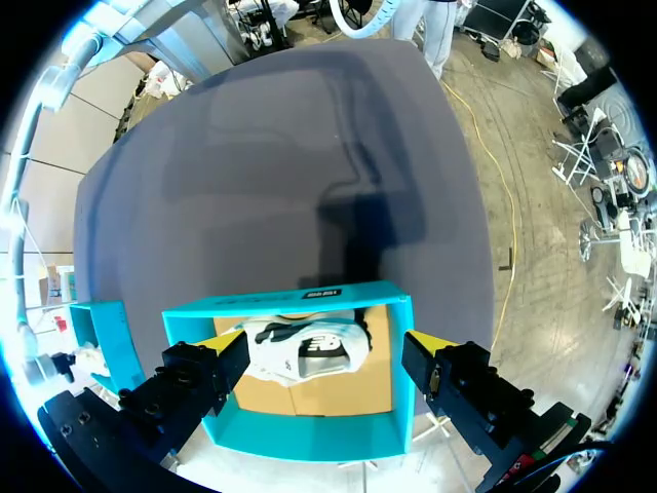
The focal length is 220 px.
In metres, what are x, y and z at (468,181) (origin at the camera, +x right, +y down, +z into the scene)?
(0.290, -0.144, 0.359)

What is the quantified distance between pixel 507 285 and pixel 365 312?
1.314 metres

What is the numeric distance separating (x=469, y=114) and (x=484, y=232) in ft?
4.545

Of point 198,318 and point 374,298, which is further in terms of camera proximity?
point 198,318

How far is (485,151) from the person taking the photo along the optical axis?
106.9cm

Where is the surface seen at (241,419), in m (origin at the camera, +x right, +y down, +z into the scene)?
(-0.194, 0.382, 0.356)

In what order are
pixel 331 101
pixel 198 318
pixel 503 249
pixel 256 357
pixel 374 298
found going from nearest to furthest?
pixel 374 298 < pixel 256 357 < pixel 198 318 < pixel 331 101 < pixel 503 249

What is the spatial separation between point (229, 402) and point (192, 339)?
191 millimetres

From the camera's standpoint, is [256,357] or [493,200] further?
[493,200]

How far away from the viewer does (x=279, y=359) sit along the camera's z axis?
0.909 feet

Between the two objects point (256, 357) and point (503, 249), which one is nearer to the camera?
point (256, 357)

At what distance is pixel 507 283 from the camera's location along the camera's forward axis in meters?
1.051

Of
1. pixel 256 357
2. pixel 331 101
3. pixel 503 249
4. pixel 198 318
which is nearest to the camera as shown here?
pixel 256 357

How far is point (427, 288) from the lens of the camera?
366mm

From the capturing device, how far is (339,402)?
372 millimetres

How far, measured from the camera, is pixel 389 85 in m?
0.377

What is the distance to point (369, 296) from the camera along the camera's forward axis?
0.868 feet

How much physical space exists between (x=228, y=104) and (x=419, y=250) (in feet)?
1.836

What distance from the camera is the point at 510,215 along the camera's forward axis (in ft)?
3.441

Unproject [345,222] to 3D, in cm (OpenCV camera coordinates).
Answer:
(3.3, -5.2, 38.3)

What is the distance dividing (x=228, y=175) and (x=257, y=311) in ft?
1.017

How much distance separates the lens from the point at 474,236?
357 millimetres

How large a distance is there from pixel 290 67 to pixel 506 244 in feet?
4.863
